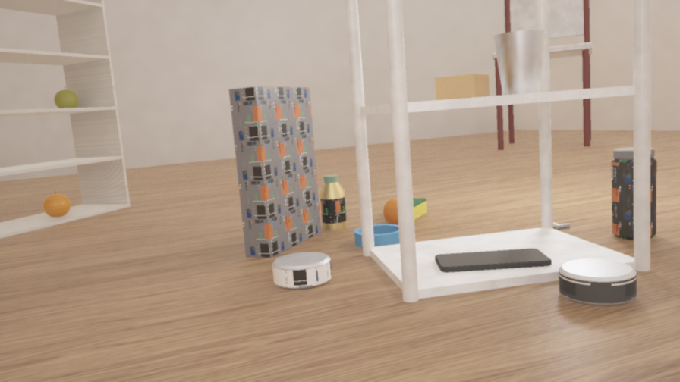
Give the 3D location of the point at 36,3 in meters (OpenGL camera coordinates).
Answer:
(-0.835, 0.516, -1.555)

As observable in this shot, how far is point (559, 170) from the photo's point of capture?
1.82m

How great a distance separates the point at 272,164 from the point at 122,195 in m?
0.94

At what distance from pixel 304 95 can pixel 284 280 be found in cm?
43.6

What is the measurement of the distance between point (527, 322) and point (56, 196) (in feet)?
4.52

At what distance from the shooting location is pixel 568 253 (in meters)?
0.83

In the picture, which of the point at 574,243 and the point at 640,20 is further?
the point at 574,243

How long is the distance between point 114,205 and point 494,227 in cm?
118.2

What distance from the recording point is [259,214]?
97.9cm

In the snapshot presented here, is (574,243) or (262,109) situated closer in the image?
(574,243)

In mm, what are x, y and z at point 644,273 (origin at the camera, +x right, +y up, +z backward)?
(405, -109, -752)

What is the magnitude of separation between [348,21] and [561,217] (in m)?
0.58

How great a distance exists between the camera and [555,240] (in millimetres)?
907

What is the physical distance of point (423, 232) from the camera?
109.3 centimetres

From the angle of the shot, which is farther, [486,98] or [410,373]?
[486,98]

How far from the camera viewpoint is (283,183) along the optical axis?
3.356 ft

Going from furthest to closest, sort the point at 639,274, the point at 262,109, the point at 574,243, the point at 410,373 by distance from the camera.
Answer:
the point at 262,109 > the point at 574,243 > the point at 639,274 > the point at 410,373

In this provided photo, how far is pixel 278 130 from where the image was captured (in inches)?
39.68

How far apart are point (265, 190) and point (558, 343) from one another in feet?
1.82

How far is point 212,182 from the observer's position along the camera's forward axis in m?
2.27

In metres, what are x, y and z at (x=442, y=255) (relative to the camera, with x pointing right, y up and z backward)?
(0.152, -0.095, -0.842)

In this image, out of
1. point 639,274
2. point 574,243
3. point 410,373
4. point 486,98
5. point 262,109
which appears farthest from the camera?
point 262,109

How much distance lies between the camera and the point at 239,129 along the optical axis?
3.178 feet
